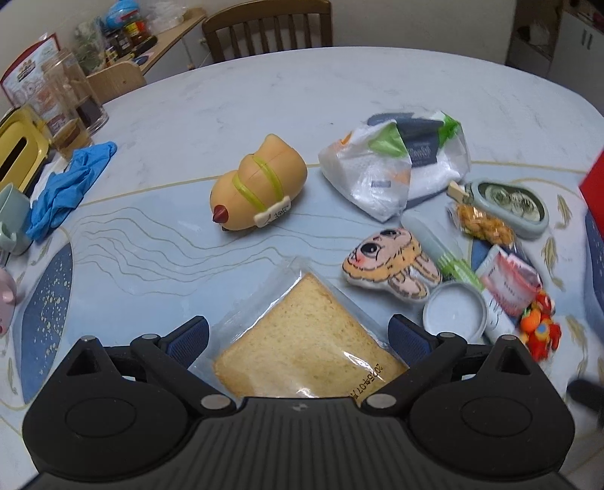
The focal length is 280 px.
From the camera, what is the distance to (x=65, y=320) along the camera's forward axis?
19.3cm

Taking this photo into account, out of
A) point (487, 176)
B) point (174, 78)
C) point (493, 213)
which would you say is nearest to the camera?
point (493, 213)

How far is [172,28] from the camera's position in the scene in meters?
0.650

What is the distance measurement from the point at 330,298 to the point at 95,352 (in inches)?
4.42

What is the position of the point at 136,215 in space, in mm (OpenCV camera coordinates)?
(-159, -36, 243)

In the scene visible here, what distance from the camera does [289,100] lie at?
0.304m

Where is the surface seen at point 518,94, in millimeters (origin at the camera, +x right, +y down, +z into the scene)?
(342, -245, 288)

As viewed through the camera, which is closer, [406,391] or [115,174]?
[406,391]

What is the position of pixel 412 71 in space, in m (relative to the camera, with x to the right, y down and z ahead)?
(0.162, -0.258, 0.322)

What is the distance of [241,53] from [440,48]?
81.0 centimetres

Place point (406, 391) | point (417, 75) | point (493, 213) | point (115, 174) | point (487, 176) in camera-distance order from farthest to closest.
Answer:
point (417, 75), point (115, 174), point (487, 176), point (493, 213), point (406, 391)

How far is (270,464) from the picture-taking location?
0.042 metres

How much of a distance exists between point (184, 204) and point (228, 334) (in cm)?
13.1

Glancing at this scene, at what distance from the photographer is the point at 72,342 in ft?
0.594

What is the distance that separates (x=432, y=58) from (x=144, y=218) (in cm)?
47.7

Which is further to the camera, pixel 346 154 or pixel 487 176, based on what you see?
pixel 487 176

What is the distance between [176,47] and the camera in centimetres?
55.9

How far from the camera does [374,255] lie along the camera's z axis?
6.31 inches

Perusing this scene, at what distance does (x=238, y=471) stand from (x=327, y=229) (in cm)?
17.8

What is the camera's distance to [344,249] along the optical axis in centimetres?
19.5

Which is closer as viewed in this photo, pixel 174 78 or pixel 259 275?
pixel 259 275

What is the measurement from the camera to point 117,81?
418 millimetres

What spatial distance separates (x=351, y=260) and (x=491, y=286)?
0.097 meters
